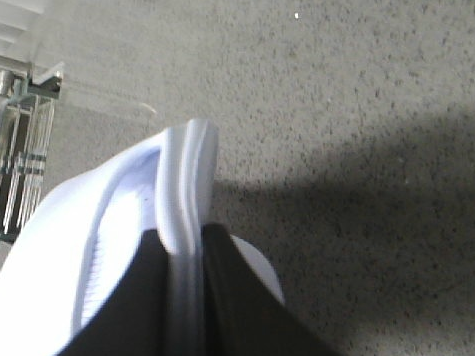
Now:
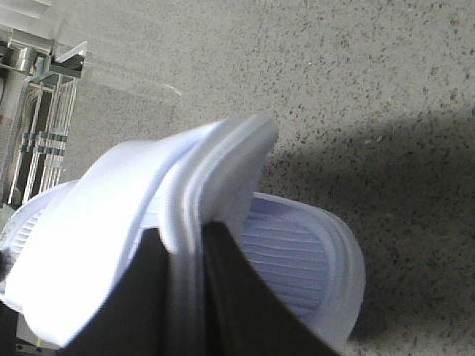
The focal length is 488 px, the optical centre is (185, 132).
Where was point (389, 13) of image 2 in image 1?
[328, 27]
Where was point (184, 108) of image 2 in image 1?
[158, 119]
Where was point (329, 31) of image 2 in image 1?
[280, 45]
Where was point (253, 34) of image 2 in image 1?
[216, 49]
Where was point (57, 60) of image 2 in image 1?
[34, 82]
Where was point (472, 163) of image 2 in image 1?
[394, 148]
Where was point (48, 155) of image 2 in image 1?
[28, 175]
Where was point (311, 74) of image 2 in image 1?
[267, 82]
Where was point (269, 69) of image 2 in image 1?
[231, 80]
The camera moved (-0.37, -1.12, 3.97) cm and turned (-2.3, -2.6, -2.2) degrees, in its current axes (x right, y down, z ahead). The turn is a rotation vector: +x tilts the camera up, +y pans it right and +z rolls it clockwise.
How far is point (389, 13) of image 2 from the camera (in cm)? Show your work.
Match in image 1: (328, 27)
Lens distortion: small
With the camera's turn undone = (328, 27) rotated by (2.3, 2.6, 2.2) degrees = (358, 11)
Shift in x = 358 - 389 = -31 px
Pixels from centre = 358 - 185 = 173 px
Depth = (focal length * move right - pixels from centre * move ahead) / shift = (488 * (-0.37) - 173 * 3.97) / (-31) = (-180.56 - 686.81) / (-31) = -867.37 / (-31) = 28.0 cm
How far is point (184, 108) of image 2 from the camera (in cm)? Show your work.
Match in image 1: (158, 119)
Lens distortion: small
With the camera's turn undone = (158, 119) rotated by (2.3, 2.6, 2.2) degrees = (181, 99)
Shift in y = 99 - 108 = -9 px, too small to triangulate
Depth by eye: about 47.1 cm
